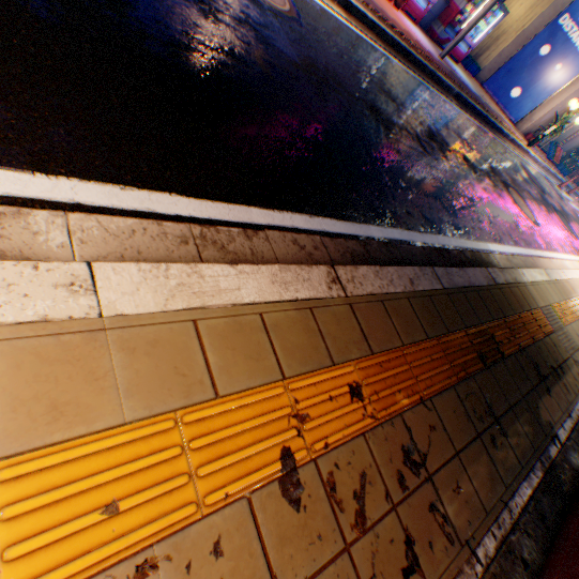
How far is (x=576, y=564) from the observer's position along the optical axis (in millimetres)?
1808

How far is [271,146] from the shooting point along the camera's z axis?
9.49 feet

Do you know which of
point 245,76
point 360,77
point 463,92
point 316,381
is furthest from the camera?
point 463,92

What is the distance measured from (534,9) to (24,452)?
22.4m

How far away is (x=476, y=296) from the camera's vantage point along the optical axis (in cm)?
346

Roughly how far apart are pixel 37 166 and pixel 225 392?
1.31m

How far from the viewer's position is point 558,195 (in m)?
17.7

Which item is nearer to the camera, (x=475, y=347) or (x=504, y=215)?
(x=475, y=347)

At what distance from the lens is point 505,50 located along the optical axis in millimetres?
16846

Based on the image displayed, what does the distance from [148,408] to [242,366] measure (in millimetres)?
416

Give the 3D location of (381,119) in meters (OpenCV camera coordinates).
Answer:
(1.34, -2.49, 5.30)

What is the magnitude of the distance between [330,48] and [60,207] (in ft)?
17.8

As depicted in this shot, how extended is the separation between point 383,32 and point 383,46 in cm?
26

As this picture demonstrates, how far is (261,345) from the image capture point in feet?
4.95

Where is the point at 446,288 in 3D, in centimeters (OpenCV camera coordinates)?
(137, 0, 311)

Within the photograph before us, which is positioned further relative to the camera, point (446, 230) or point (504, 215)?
point (504, 215)

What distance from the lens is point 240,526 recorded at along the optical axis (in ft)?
3.52

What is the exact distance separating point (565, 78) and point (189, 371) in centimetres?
2234

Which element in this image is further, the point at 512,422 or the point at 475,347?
the point at 475,347

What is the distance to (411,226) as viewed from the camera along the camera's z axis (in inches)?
155

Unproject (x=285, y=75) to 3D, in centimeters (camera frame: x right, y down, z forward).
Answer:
(-6, -229, 384)

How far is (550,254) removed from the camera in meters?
8.45

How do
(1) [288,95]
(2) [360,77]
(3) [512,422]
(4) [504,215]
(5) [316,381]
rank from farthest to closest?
(4) [504,215]
(2) [360,77]
(1) [288,95]
(3) [512,422]
(5) [316,381]
